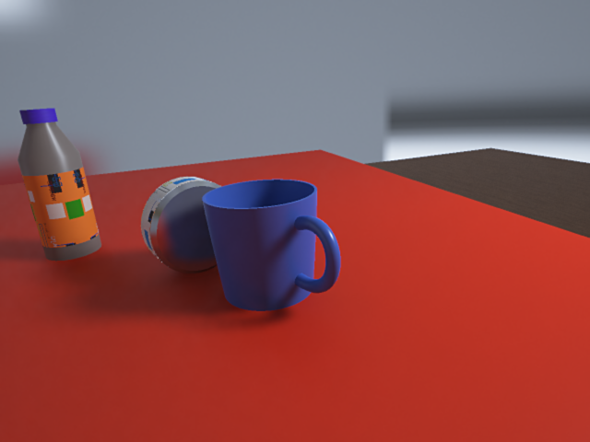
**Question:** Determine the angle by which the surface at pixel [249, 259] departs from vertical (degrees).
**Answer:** 5°

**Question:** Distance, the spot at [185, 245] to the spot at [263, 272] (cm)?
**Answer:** 9.7 cm

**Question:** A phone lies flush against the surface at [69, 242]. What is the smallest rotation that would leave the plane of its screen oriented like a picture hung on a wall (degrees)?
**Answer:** 1°

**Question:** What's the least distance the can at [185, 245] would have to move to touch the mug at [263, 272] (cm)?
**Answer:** 2.0 cm

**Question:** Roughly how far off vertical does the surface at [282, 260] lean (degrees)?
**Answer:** 5°

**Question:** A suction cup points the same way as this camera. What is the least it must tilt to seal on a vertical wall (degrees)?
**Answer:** 19°

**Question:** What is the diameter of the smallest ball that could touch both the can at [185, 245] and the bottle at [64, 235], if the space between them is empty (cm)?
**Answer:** 10.6 cm

